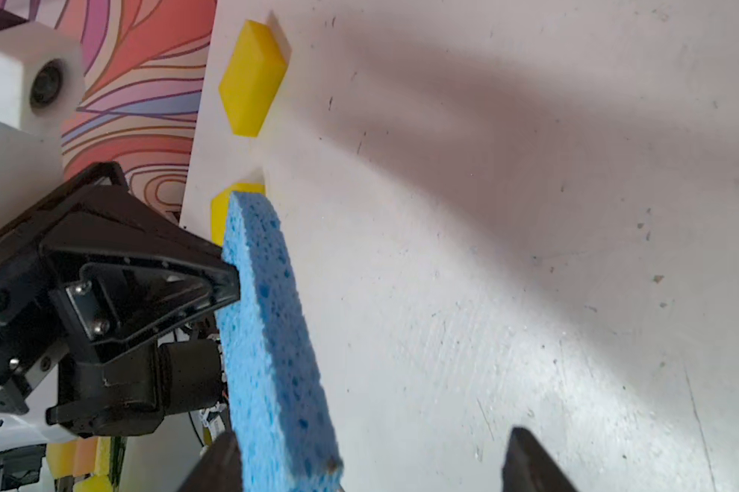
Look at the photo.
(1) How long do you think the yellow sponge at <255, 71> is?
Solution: 3.9 inches.
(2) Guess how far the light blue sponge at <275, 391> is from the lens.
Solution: 5.3 inches.
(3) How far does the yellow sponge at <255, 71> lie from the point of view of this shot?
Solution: 18.8 inches.
